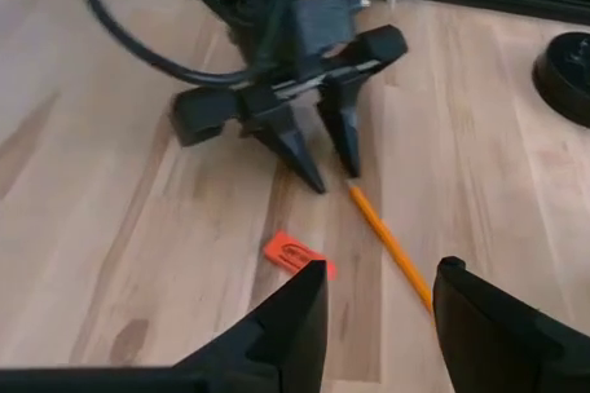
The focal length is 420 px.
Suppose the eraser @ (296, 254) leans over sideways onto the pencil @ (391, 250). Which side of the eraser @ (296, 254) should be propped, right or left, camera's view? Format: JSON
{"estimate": "right"}
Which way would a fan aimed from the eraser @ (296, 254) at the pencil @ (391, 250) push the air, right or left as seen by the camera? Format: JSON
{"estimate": "right"}
